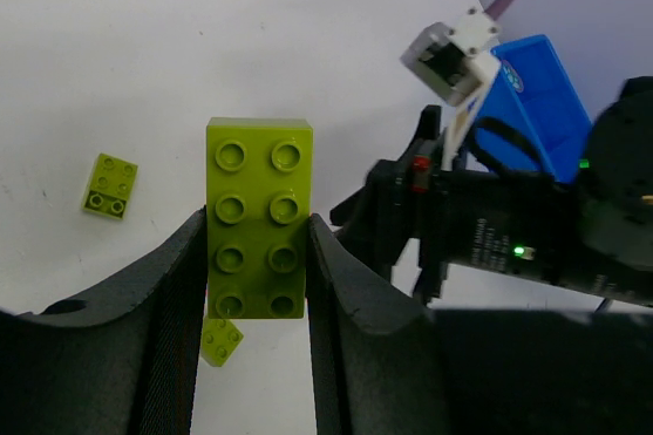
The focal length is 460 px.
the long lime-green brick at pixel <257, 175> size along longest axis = 6.2 centimetres
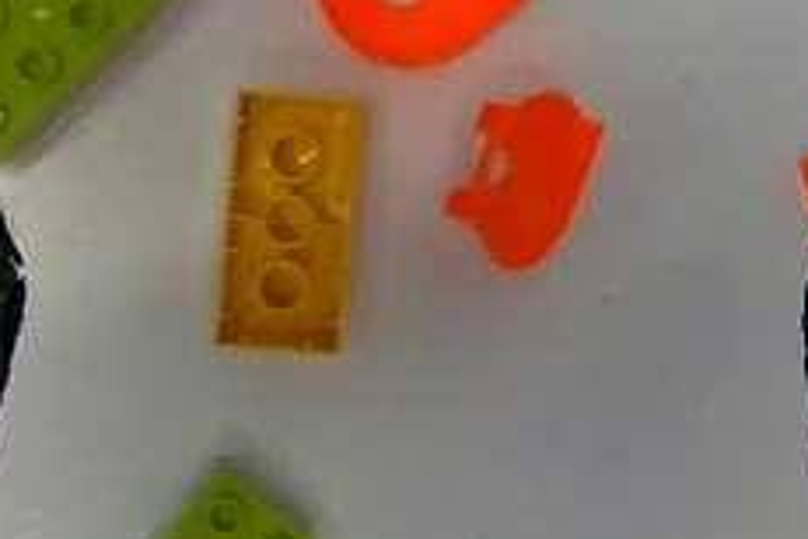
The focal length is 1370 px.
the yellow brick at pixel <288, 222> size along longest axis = 6.4 centimetres
